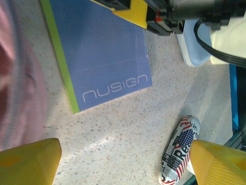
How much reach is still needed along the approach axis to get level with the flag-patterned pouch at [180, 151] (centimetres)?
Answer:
Around 14.7 centimetres to go.
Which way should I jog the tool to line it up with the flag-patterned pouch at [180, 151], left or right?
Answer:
Right, I think.
